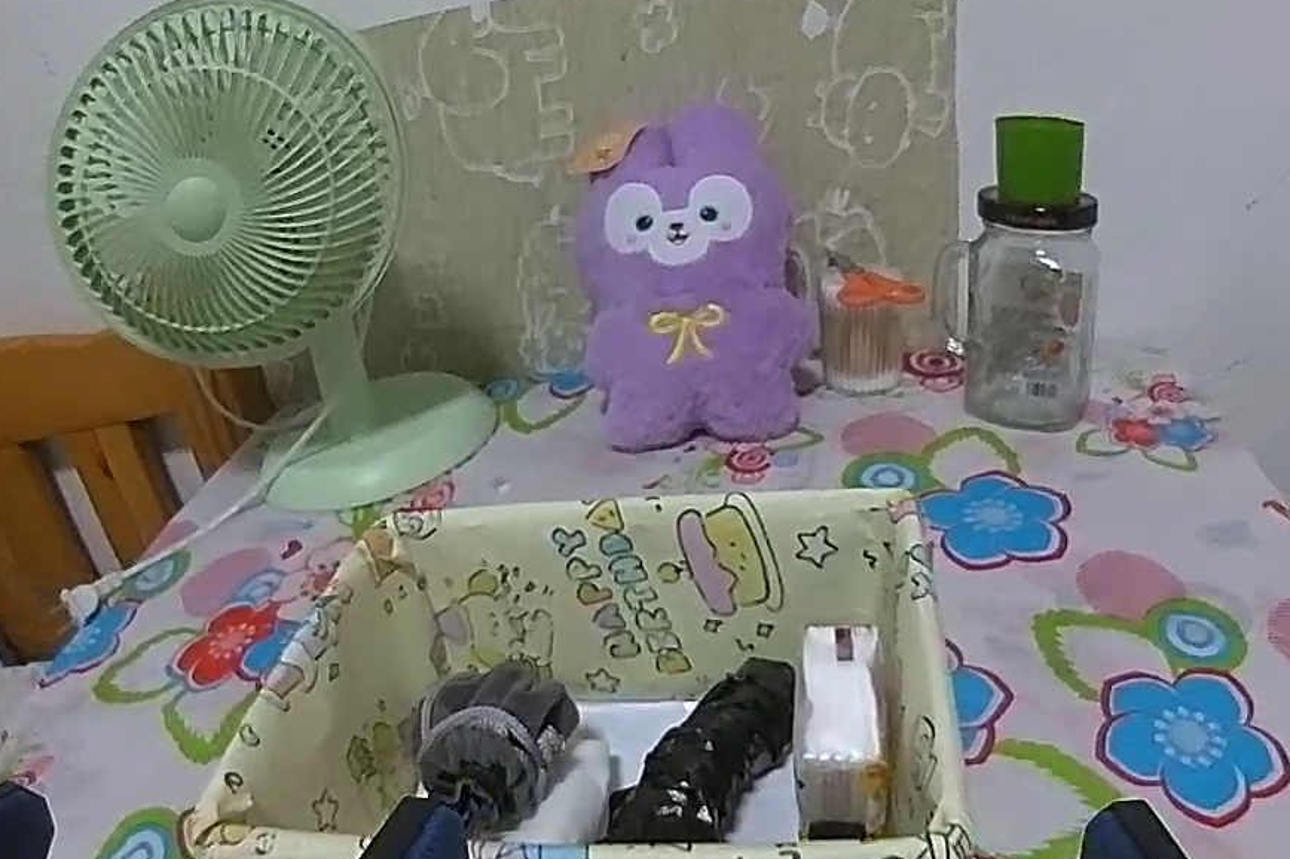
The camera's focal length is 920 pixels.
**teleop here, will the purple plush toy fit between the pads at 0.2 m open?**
yes

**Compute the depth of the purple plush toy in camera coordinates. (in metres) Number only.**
0.524

